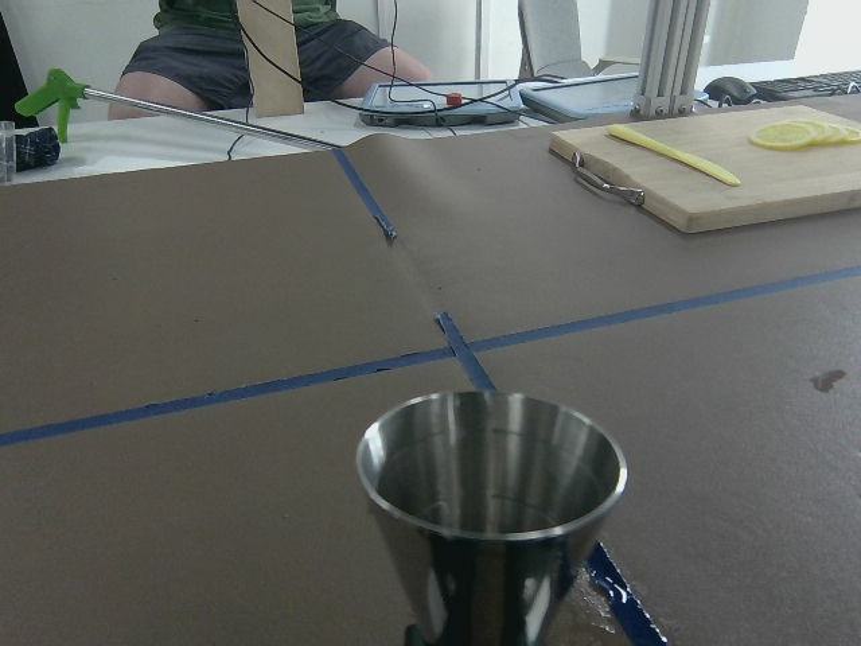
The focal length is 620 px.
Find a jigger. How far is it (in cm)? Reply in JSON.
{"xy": [491, 487], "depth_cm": 18.0}
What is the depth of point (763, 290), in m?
0.403
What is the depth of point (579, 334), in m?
0.364
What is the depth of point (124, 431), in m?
0.301
